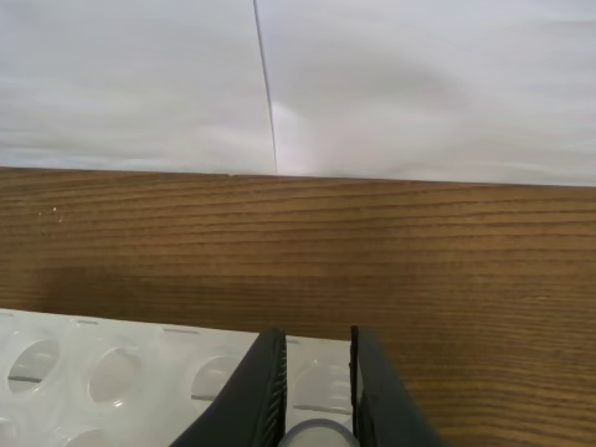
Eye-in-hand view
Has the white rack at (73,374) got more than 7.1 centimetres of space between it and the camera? Yes.
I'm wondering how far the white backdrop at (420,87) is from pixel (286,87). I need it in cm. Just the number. 7.5
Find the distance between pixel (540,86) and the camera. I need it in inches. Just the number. 8.3
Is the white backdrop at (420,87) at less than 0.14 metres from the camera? No.
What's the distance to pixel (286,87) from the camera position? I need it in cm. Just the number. 23.1
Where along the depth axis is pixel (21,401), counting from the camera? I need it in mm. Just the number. 118
